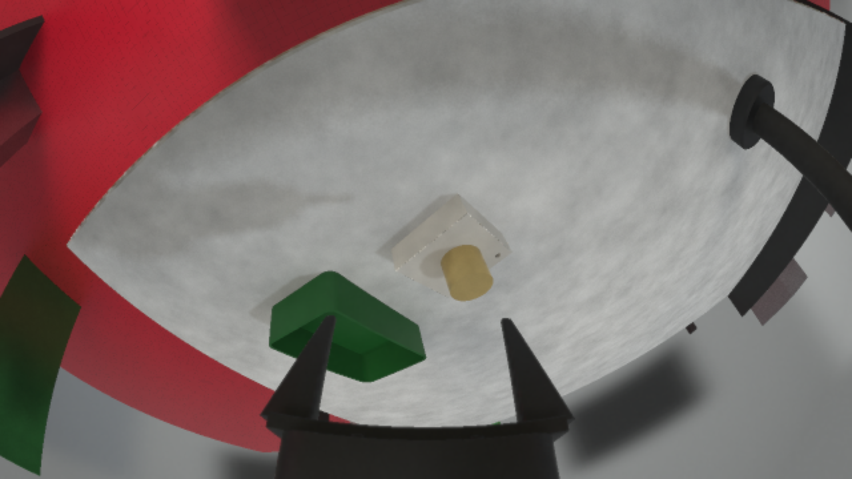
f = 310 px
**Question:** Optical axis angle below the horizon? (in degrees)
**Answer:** 45

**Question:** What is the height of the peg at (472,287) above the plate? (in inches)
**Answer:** 1.0

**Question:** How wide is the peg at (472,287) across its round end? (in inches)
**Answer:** 1.2

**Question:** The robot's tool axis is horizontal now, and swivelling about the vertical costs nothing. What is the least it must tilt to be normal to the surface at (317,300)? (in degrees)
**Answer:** 0

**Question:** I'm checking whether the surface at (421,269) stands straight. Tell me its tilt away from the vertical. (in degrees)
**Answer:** 90

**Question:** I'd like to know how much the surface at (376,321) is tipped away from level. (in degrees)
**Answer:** 89

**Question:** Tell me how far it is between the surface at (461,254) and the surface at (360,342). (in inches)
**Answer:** 6.6

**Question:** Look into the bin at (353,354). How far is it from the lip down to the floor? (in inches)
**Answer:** 1.3

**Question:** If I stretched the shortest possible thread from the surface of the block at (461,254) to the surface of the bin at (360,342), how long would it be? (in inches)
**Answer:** 1.8

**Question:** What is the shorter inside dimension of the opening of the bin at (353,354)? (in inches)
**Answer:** 3.0

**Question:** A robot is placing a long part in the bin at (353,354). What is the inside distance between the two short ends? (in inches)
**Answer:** 5.0

